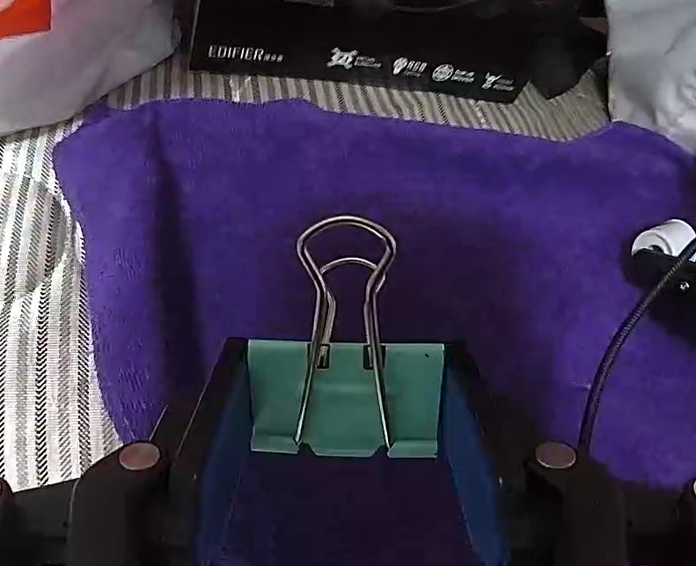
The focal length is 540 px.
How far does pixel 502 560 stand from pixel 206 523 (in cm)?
4.5

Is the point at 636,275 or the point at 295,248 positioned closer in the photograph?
the point at 295,248

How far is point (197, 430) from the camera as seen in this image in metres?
0.089

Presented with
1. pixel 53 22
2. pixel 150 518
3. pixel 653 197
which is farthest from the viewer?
pixel 653 197

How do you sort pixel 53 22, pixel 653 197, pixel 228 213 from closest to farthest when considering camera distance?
pixel 53 22 → pixel 228 213 → pixel 653 197

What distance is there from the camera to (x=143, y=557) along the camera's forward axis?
65 millimetres

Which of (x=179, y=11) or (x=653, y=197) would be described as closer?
(x=179, y=11)

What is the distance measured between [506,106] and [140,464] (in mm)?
319

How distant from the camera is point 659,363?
0.252 metres

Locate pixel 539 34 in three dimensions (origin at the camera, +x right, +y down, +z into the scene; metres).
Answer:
(0.114, -0.143, 0.278)

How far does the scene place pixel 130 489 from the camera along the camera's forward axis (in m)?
0.073

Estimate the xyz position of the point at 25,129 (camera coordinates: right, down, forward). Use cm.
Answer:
(-15.0, -6.6, 21.0)

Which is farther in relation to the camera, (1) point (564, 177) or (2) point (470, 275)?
(1) point (564, 177)

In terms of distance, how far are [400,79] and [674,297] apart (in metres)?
0.208

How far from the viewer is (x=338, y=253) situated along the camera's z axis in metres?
0.222

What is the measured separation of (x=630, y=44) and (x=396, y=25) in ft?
0.595

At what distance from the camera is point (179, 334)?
178 millimetres

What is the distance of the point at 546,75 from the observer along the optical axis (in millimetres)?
351

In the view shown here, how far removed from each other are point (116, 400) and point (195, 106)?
118 mm

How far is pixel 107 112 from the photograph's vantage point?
0.731ft

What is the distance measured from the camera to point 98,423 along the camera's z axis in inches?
6.64

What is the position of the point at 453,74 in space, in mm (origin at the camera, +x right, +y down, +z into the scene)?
(63, -121, 296)

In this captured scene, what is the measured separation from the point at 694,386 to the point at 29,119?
0.356 meters
